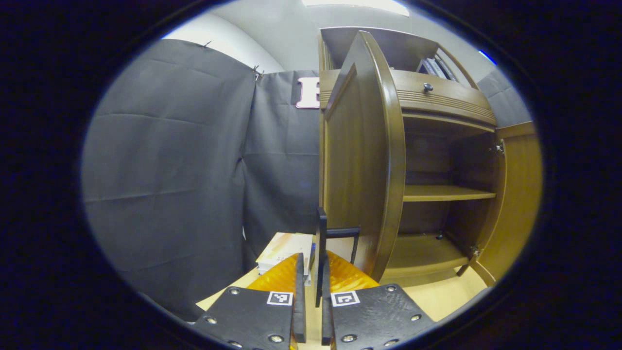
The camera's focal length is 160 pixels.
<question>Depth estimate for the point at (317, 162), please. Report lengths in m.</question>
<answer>0.992 m</answer>
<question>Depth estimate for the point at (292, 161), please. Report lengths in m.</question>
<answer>1.002 m</answer>
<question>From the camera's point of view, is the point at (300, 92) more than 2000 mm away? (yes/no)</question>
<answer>No</answer>
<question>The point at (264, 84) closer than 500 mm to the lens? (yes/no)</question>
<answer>No</answer>
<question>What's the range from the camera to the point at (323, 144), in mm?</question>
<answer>386 mm</answer>
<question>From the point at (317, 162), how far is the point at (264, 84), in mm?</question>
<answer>889 mm</answer>
